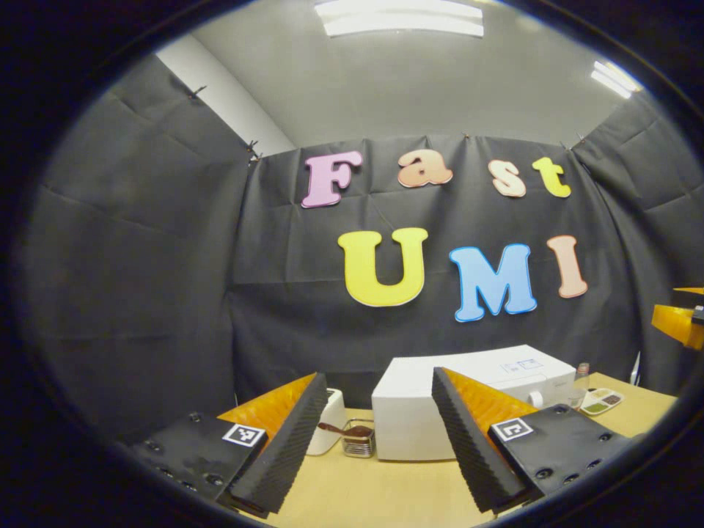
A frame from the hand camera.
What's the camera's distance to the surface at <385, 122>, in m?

approximately 2.524 m

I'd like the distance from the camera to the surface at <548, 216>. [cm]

approximately 77.4 cm

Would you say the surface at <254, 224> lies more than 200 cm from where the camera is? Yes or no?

no

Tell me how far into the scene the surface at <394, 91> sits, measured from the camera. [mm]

approximately 1996 mm

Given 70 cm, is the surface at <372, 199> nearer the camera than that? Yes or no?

no

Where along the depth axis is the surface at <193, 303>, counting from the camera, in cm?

approximately 74.7 cm

